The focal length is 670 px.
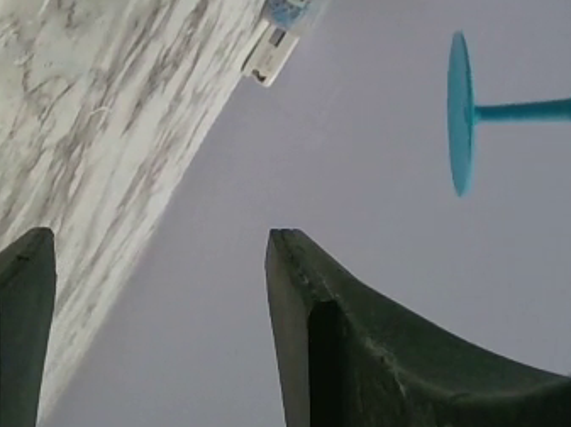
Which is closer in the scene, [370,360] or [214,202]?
[370,360]

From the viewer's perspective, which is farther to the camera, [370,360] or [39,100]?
[39,100]

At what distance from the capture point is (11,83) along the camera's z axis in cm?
26.3

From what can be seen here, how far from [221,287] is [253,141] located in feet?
0.609

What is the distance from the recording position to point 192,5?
442 millimetres

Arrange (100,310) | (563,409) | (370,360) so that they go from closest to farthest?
(563,409) → (370,360) → (100,310)

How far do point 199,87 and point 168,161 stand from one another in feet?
0.308

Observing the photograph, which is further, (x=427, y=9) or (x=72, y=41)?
(x=427, y=9)

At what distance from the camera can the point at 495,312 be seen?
2.706 feet

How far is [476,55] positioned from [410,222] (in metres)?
0.211

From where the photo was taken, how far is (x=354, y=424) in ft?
0.267

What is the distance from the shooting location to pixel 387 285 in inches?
32.65

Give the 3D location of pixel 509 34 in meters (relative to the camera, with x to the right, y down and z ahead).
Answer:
(0.257, -0.208, 0.797)

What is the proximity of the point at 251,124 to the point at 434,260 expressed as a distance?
0.270m

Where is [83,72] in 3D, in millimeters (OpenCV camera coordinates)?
(-103, -73, 329)

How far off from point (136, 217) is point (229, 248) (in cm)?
19.0

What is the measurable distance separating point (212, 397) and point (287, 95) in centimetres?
38.7

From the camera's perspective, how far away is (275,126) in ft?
2.691

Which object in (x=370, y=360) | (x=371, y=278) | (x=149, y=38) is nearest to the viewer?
(x=370, y=360)

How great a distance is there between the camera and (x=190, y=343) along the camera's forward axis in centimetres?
84.9

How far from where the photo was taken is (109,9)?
315 mm

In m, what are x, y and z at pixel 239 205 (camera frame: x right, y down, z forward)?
(-0.058, -0.010, 0.831)

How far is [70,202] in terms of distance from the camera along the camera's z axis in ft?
1.408
